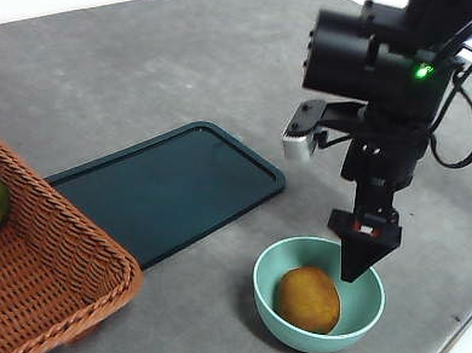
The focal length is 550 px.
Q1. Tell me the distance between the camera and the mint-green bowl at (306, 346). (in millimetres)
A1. 470 millimetres

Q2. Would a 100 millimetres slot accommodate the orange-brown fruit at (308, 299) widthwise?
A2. yes

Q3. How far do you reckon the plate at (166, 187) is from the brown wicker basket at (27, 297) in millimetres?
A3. 204 millimetres

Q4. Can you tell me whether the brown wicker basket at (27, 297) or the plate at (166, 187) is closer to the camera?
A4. the brown wicker basket

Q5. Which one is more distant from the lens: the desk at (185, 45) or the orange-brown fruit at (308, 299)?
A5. the desk

